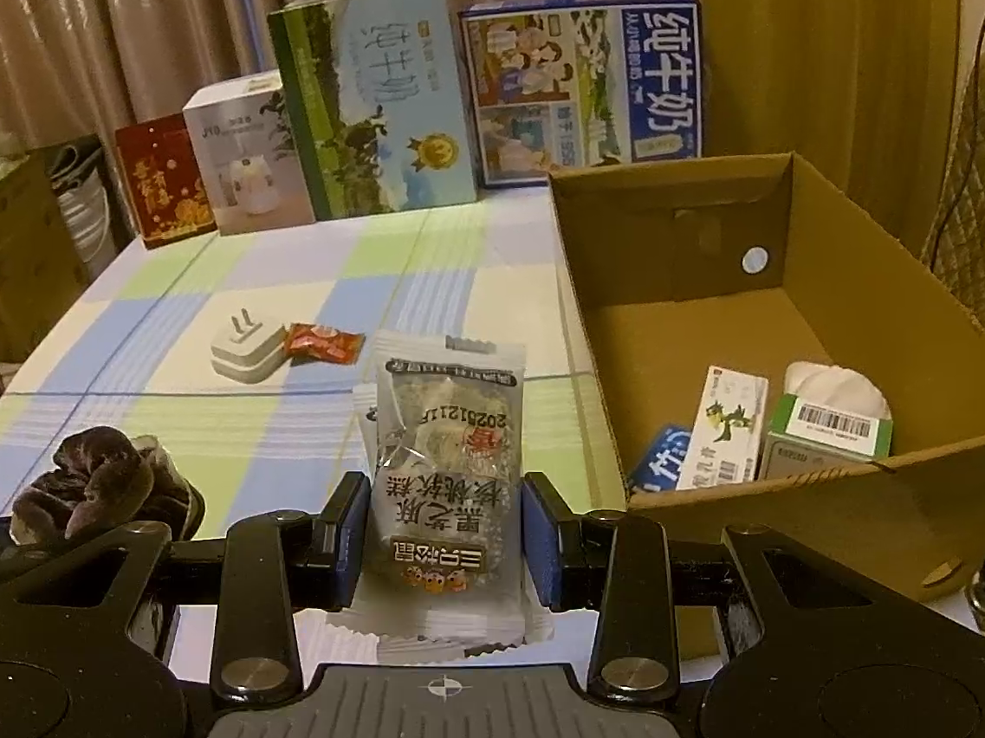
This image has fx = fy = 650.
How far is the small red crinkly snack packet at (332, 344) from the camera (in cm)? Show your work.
Real span: about 6.5 cm
Endpoints: (287, 339), (360, 348)
Span in the image = sqrt((360 - 287)^2 + (348 - 339)^2) = 74 px
Depth = focal length * real span / span in the image = 650 * 6.5 / 74 = 57.1 cm
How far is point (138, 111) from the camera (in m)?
1.617
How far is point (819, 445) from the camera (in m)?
0.235
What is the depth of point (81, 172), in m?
1.499
